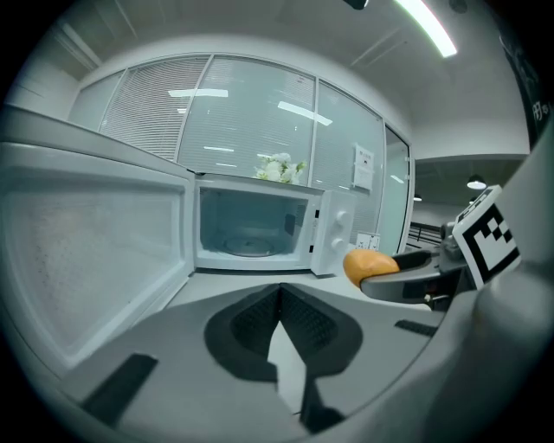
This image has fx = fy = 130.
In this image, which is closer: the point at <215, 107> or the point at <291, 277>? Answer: the point at <291, 277>
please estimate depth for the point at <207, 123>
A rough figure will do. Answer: 31 in
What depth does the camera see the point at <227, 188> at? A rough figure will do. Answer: 11 in
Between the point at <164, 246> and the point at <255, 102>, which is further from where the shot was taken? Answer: the point at <255, 102>
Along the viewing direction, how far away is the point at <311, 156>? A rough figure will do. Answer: 41 in
